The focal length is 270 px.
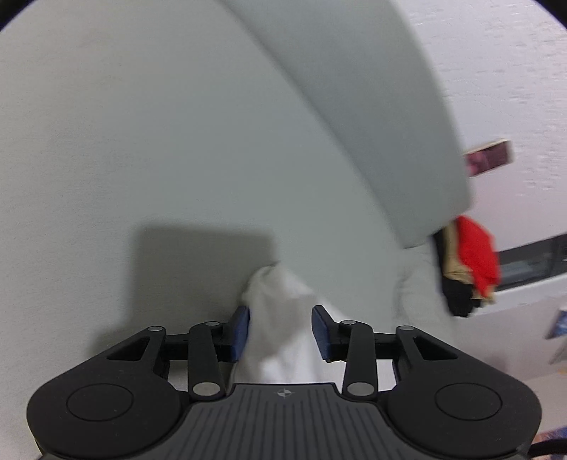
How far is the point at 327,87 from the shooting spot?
0.378m

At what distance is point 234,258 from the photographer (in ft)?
0.607

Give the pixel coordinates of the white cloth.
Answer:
[280, 318]

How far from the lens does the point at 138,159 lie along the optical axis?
5.45 inches

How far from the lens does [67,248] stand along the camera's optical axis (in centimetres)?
9.6

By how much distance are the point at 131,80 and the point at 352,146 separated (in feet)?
1.283

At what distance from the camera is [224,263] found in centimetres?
17.6

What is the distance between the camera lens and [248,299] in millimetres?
174

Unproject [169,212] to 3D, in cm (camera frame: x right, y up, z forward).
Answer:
(-7.1, 2.3, 15.0)

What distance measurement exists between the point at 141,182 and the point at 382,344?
0.152 metres

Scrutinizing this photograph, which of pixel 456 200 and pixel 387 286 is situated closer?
pixel 387 286

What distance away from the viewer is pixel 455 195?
525 mm

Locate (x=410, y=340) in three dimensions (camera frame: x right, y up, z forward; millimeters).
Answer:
(45, -32, 84)

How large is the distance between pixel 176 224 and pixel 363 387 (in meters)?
0.138

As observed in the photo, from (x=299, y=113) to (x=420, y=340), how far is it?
324 mm

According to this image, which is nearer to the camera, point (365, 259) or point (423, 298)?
point (365, 259)

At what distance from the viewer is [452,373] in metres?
0.059

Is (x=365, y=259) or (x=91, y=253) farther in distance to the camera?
(x=365, y=259)
